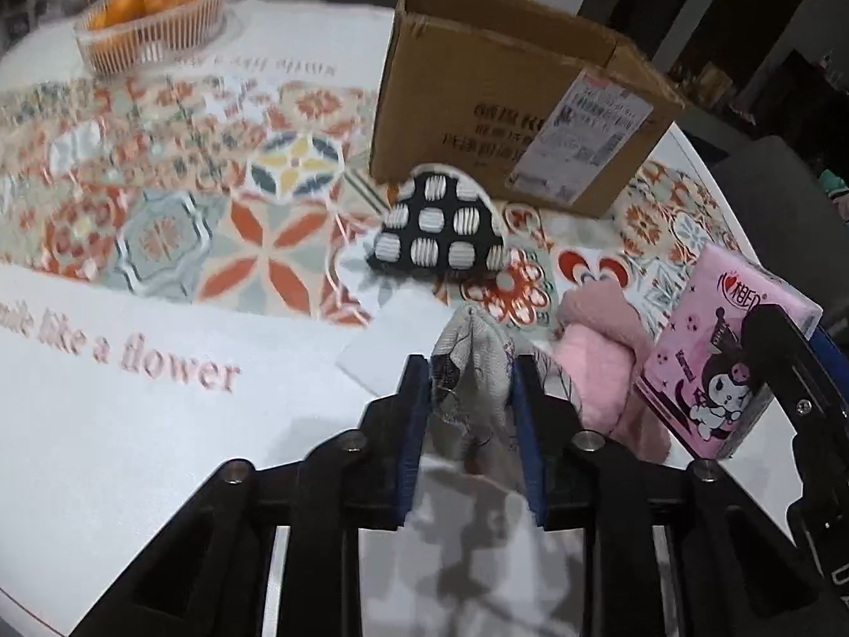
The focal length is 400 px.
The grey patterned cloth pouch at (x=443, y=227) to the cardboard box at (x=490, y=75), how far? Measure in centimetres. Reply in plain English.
In the real scene, the grey patterned cloth pouch at (x=443, y=227) and the cardboard box at (x=490, y=75) are separated by 10.9 centimetres, point to point.
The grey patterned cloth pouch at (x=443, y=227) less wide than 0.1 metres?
Yes.
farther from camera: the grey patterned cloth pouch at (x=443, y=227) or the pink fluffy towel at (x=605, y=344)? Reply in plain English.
Of the two, the grey patterned cloth pouch at (x=443, y=227) and the pink fluffy towel at (x=605, y=344), the farther is the grey patterned cloth pouch.
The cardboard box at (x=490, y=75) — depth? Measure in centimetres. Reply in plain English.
From where the picture was taken, the cardboard box at (x=490, y=75) is about 24.8 centimetres away.
